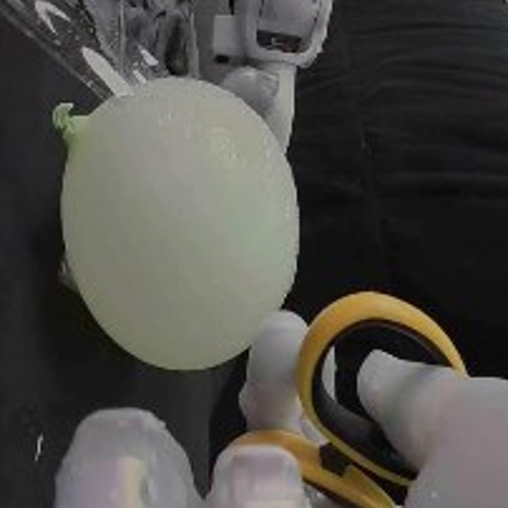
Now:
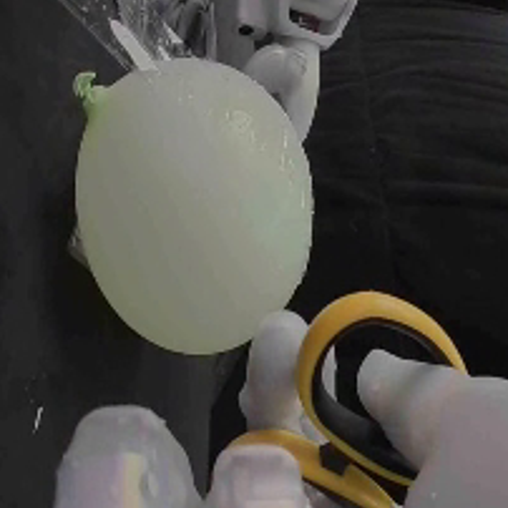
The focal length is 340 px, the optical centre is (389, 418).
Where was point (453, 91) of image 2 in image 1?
[442, 80]
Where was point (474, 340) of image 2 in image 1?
[471, 330]
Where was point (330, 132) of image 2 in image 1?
[319, 129]
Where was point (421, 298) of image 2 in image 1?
[417, 292]
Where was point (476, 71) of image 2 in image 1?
[464, 58]
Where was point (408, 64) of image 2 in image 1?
[395, 55]
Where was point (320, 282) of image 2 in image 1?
[316, 281]
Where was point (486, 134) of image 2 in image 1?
[476, 121]
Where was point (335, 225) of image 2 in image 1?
[328, 222]
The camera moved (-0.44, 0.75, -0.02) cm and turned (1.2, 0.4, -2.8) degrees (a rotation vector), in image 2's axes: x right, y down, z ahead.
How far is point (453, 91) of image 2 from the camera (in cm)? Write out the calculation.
Same point in image 1: (442, 80)
Lens distortion: too large to triangulate
Depth by eye ≈ 120.8 cm
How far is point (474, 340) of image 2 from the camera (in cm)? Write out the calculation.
Same point in image 1: (471, 330)
Lens distortion: too large to triangulate
Depth by eye ≈ 82.9 cm
